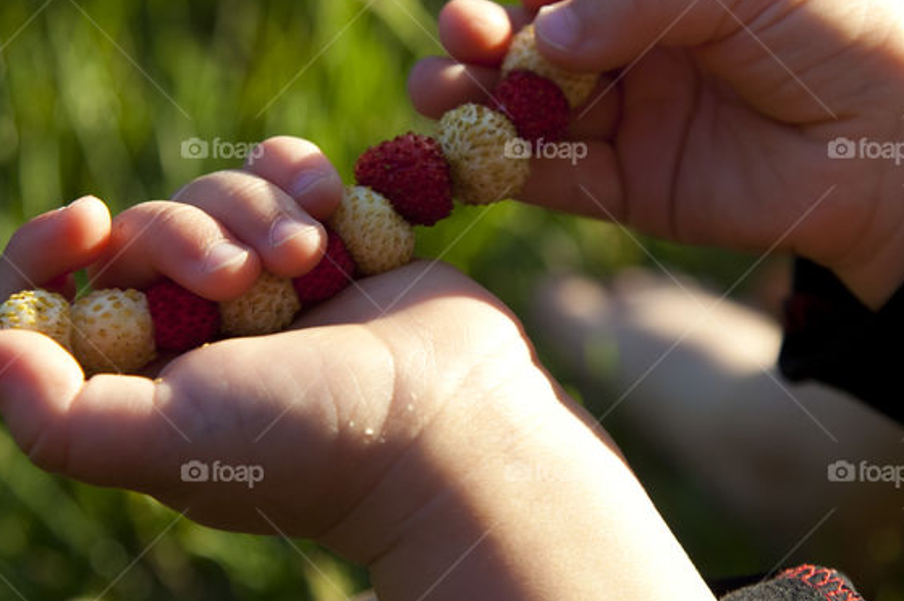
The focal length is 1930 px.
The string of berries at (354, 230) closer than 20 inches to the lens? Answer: yes
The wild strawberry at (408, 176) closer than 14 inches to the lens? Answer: yes
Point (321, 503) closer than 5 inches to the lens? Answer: no
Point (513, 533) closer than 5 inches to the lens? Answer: no
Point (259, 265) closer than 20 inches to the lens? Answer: yes
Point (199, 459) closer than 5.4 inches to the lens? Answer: no
